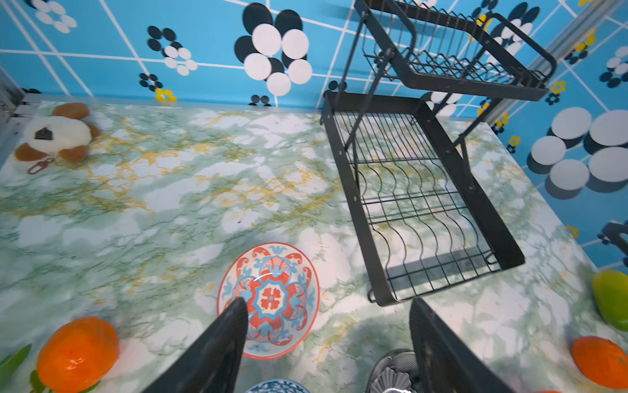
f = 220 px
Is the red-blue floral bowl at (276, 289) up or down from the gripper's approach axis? It's down in the gripper's frame.
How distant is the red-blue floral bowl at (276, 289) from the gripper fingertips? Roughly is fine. 10 inches from the fingertips.
